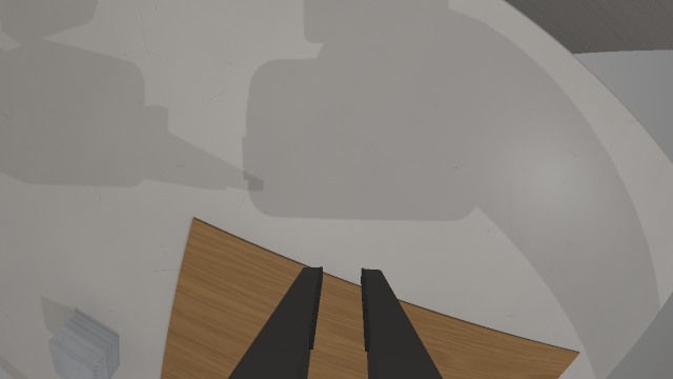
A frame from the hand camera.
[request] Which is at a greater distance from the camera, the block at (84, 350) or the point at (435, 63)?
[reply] block at (84, 350)
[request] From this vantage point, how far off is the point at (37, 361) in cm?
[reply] 22.3
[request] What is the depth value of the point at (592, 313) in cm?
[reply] 18.5
